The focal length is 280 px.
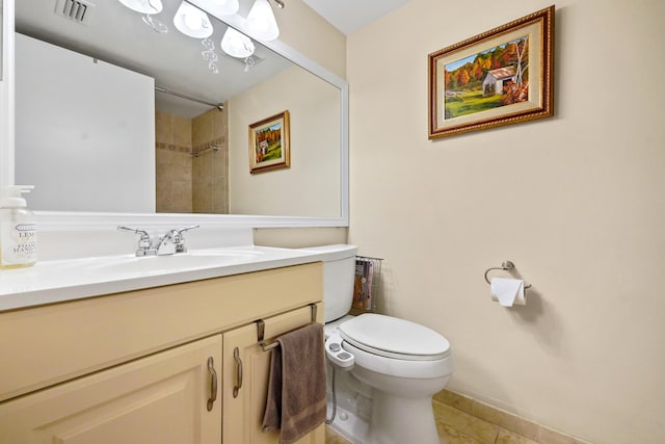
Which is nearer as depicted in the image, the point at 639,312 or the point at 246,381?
the point at 246,381

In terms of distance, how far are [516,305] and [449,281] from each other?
0.98ft

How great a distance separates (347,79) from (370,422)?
1.94 m

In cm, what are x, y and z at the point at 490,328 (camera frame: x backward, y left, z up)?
(-132, -74, -50)

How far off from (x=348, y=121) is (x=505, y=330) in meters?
1.46

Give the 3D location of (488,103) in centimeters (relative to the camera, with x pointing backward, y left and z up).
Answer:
(-131, -73, 55)

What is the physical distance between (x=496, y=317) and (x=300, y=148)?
1336mm

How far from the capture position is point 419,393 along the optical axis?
41.5 inches

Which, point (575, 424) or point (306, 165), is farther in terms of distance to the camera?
point (306, 165)

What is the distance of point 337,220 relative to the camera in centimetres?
179

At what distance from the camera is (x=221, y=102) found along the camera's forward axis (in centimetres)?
129

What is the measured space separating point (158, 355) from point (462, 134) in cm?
148

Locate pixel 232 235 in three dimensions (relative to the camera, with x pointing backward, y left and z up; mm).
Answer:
(-1250, 446, -60)

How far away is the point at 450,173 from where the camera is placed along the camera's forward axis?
1.44 metres

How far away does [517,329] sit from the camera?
4.11 ft

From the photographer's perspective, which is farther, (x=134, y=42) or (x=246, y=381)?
(x=134, y=42)

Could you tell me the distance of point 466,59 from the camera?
1367mm

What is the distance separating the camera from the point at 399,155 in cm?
161

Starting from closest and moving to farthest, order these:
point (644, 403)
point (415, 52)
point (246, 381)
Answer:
point (246, 381) < point (644, 403) < point (415, 52)

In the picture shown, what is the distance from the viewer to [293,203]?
158cm

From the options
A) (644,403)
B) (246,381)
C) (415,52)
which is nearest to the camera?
(246,381)

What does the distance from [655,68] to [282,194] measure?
1562 mm

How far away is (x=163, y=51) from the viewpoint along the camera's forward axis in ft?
3.61
